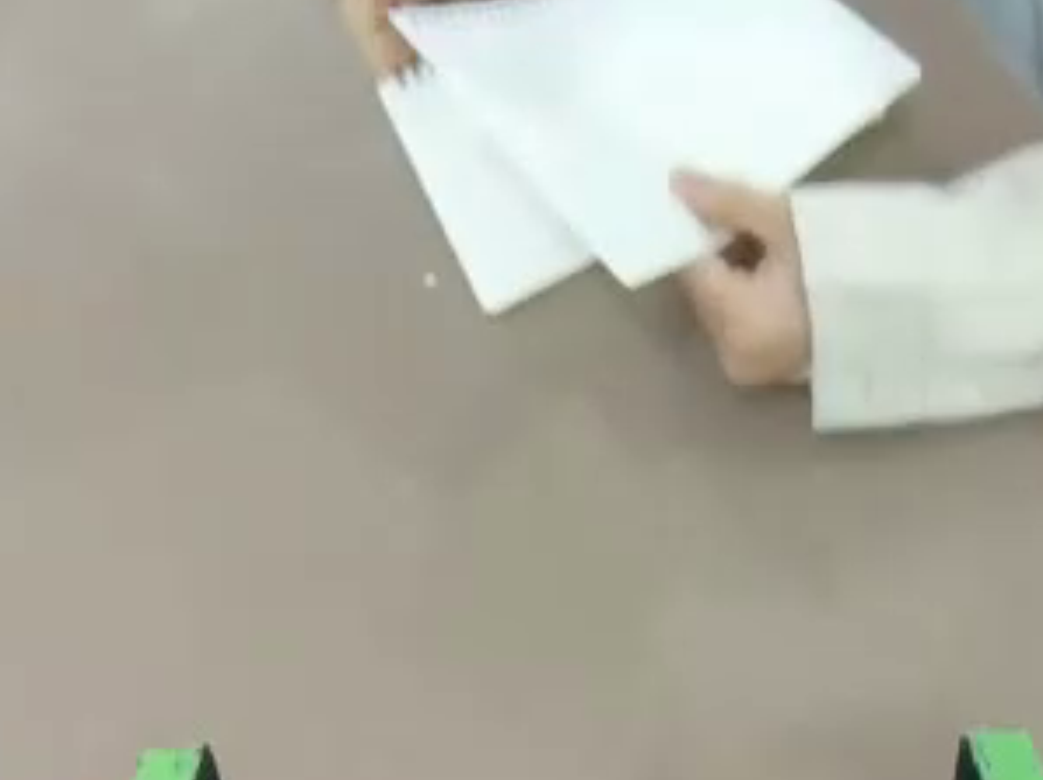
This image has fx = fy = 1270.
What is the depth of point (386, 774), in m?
0.51
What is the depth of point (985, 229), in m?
0.48
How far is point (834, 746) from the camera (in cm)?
50.1
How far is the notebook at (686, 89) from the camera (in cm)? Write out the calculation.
Real span: about 22.7 cm
Edges: (422, 181), (869, 26)
Span in pixels = sqrt((869 - 422)^2 + (181 - 26)^2) = 473 px
Distance = focal length * real span / span in pixels = 1270 * 22.7 / 473 = 60.9 cm
